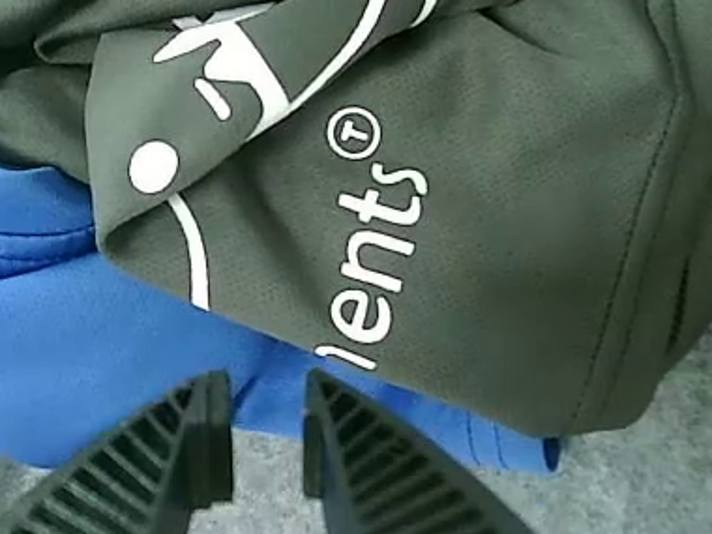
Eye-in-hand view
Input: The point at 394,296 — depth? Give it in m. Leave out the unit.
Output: 0.186
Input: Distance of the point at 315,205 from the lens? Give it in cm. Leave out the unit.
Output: 18.9
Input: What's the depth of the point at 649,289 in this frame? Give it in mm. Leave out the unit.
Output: 196
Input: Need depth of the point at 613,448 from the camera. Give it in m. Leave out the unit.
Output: 0.225
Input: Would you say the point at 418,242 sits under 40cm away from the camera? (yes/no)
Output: Yes
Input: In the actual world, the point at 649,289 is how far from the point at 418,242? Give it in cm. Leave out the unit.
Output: 5.3
